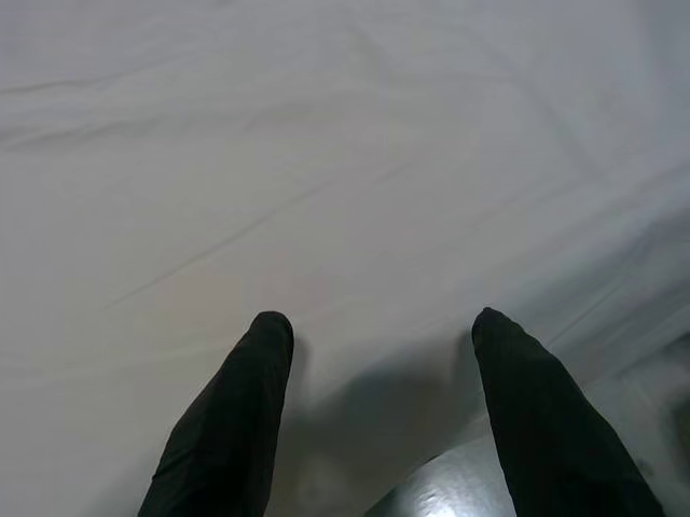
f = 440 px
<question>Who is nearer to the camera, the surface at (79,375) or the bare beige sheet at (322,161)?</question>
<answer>surface at (79,375)</answer>
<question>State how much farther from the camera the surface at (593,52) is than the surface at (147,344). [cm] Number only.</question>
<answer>5</answer>
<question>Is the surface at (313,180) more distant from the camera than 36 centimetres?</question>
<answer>No.</answer>
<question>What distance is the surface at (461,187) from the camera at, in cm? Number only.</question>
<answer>17</answer>
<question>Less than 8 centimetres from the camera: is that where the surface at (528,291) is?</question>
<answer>No.</answer>
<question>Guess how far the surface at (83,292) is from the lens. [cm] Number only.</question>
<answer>16</answer>
